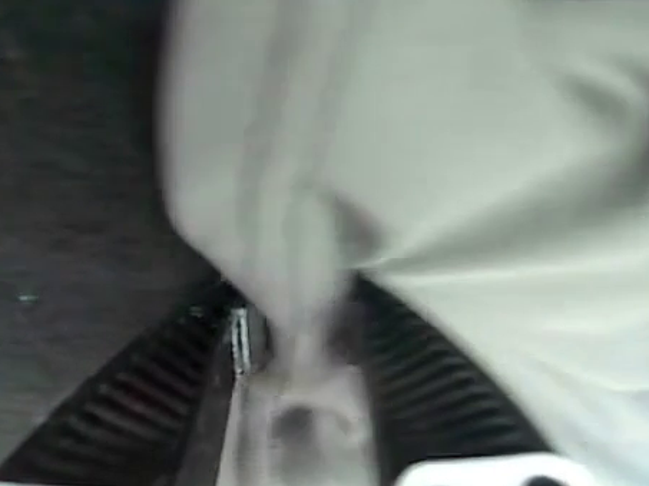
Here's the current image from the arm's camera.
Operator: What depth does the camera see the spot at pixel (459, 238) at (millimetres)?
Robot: 126
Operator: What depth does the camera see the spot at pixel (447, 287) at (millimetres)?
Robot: 130
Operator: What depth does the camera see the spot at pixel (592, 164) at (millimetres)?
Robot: 120
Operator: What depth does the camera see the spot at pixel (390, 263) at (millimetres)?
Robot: 128
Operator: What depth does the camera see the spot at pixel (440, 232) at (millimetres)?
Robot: 126
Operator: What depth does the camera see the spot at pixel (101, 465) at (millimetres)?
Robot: 86
